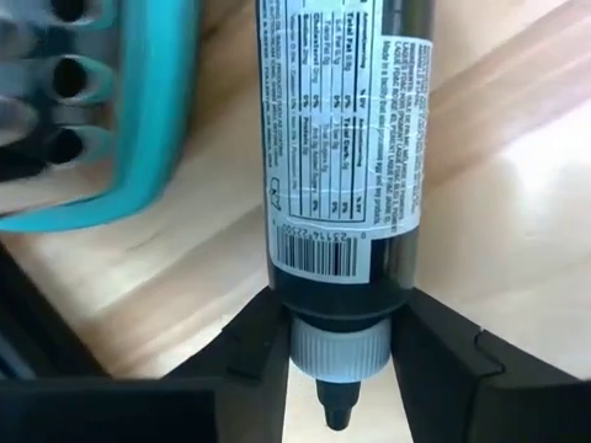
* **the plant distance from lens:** Plant not found
* **far object pixel (x=453, y=155) vs pixel (x=221, y=318):** Pixel (x=221, y=318)
* **distance the white cap @ (x=340, y=352) to pixel (x=362, y=92):** 5.4 centimeters
* **pixel (x=273, y=240) z-depth:** 8.6 centimeters
* **farther of the dark bottle @ (x=346, y=147) and pixel (x=107, y=259):** Pixel (x=107, y=259)
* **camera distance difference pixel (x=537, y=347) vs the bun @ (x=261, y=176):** Not visible
